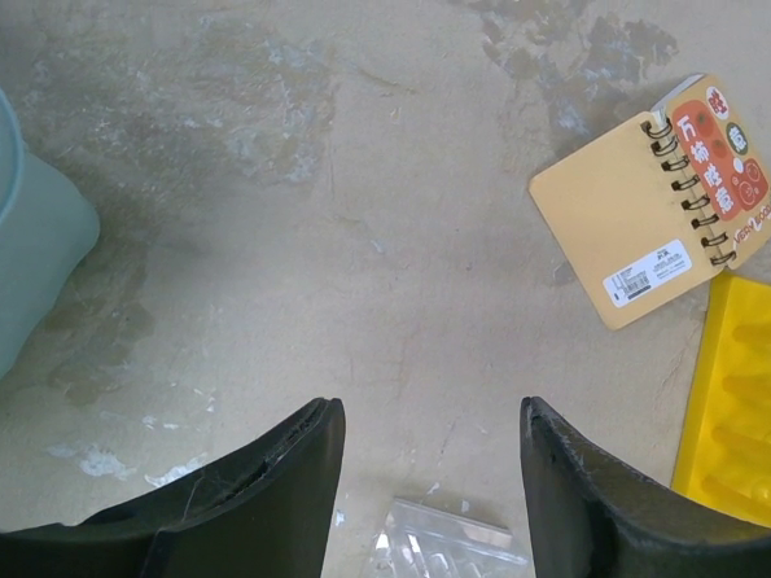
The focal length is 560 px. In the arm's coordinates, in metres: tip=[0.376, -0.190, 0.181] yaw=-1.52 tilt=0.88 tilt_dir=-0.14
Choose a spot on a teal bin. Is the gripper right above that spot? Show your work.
Teal bin: pixel (3, 223)
Spot straight below the gripper: (375, 370)
Error right in the picture ~ -0.113 m
Error up in the picture ~ 0.050 m
Picture right, in the arm's axes = (cos(yaw), sin(yaw)) = (cos(-1.52), sin(-1.52)) = (0.051, -0.999)
Picture up, in the arm's axes = (-sin(yaw), cos(yaw)) = (0.999, 0.051)
Move = error right * picture right + error up * picture up = -0.113 * (0.051, -0.999) + 0.050 * (0.999, 0.051) = (0.044, 0.115) m
New position = tip + move = (0.376, -0.190) + (0.044, 0.115) = (0.420, -0.075) m
Distance to move = sqrt(0.044**2 + 0.115**2) = 0.123 m
Lined up (within 0.02 m)? 0.123 >= 0.02, so no
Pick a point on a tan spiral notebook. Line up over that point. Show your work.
Tan spiral notebook: pixel (662, 208)
Spot straight below the gripper: (375, 370)
Error right in the picture ~ 0.161 m
Error up in the picture ~ 0.093 m
Picture right, in the arm's axes = (cos(yaw), sin(yaw)) = (cos(-1.52), sin(-1.52)) = (0.051, -0.999)
Picture up, in the arm's axes = (-sin(yaw), cos(yaw)) = (0.999, 0.051)
Move = error right * picture right + error up * picture up = 0.161 * (0.051, -0.999) + 0.093 * (0.999, 0.051) = (0.101, -0.156) m
New position = tip + move = (0.376, -0.190) + (0.101, -0.156) = (0.477, -0.346) m
Distance to move = sqrt(0.101**2 + (-0.156)**2) = 0.186 m
Lined up to begin with (within 0.02 m)? 0.186 >= 0.02, so no
